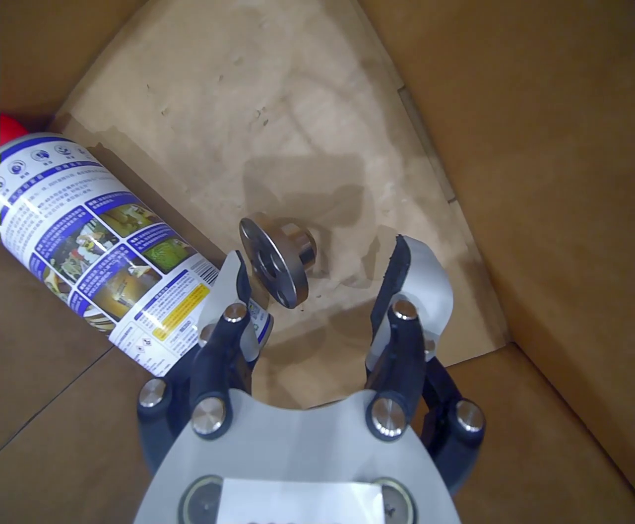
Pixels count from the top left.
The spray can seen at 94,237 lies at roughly 0.102 meters from the camera.
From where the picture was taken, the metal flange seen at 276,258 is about 0.107 meters away.
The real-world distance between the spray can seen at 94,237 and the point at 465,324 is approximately 0.215 meters.
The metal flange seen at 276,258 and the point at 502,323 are 0.157 meters apart.
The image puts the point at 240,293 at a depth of 0.099 meters.
